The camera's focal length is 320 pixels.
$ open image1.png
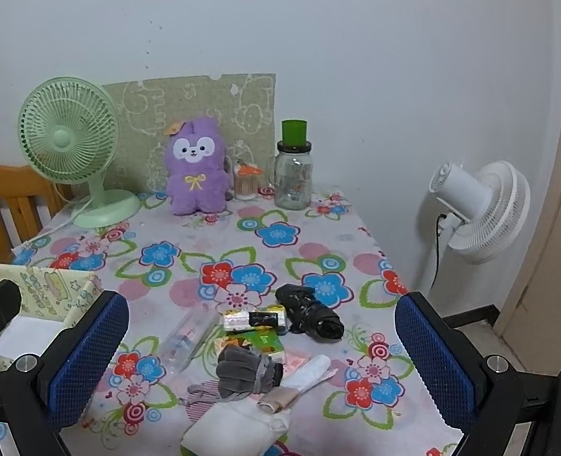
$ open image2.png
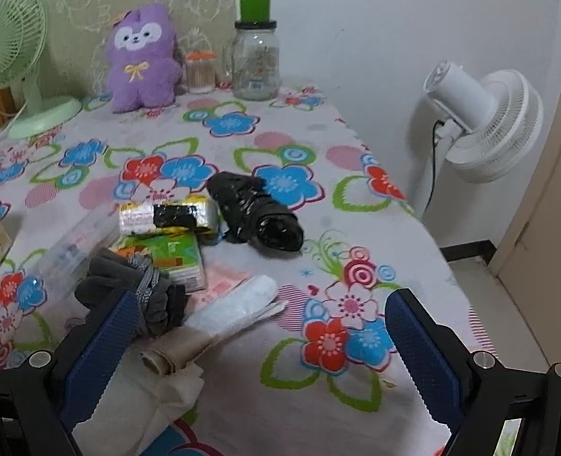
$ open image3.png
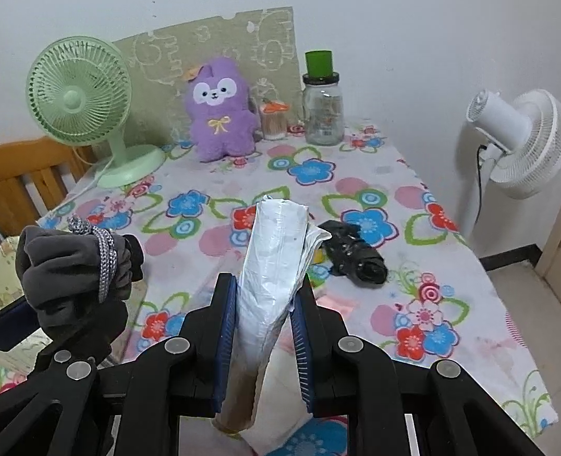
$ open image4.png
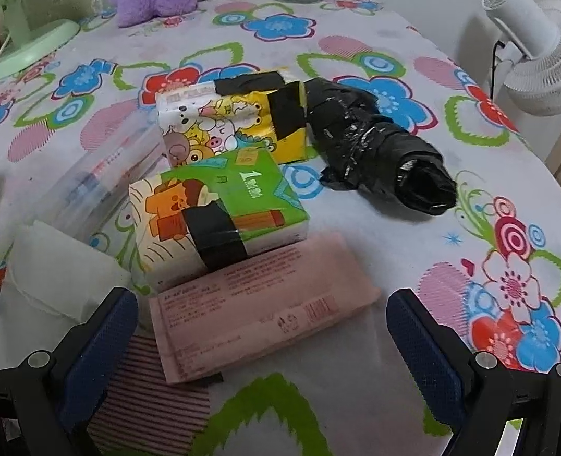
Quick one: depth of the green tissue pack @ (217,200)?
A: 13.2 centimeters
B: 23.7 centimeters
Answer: A
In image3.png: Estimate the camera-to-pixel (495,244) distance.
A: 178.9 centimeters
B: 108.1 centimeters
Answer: B
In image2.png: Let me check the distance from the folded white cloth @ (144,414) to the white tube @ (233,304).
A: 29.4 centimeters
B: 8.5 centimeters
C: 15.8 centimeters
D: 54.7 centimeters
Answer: B
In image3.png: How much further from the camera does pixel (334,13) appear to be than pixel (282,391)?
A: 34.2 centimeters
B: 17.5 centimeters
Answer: A
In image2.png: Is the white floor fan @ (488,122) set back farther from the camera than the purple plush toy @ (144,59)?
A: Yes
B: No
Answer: A
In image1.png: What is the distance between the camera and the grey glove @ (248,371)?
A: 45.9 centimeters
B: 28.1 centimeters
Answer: B
